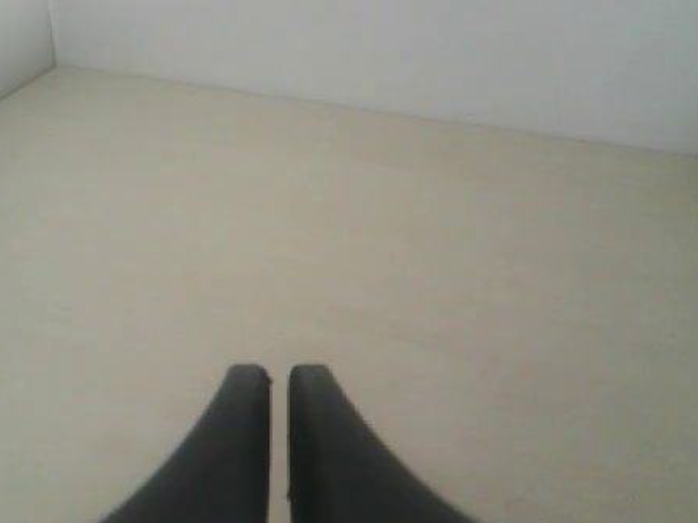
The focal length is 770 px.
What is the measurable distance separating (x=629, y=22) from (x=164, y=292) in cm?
38.8

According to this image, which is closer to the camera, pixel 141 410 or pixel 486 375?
pixel 141 410

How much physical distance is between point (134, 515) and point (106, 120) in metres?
0.595

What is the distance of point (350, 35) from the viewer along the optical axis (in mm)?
627

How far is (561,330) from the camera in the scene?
1.441 feet

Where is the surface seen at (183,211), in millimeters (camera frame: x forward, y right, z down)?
(511, -111, -33)

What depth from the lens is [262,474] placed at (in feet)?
0.295

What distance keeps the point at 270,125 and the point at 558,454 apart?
37.4cm

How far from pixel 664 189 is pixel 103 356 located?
41.9 centimetres

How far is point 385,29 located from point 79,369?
1.231 ft

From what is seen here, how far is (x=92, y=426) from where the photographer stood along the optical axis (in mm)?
348

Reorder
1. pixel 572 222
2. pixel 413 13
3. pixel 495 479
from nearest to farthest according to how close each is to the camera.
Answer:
pixel 495 479, pixel 572 222, pixel 413 13

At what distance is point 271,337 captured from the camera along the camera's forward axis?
0.410m

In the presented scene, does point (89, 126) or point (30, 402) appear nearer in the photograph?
point (30, 402)

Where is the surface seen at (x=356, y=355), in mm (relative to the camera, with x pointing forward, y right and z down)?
(405, 4, 49)

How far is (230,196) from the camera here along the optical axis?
53.2 centimetres

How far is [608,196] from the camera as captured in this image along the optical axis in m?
0.574

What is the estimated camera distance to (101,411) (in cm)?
35.5

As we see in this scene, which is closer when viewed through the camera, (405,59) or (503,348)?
(503,348)

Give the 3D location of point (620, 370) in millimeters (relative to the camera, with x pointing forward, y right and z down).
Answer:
(414, 138, 56)

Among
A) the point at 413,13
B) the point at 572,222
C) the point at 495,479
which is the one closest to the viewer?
the point at 495,479

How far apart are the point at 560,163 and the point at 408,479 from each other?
22.31 inches

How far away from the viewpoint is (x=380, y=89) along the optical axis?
648 millimetres
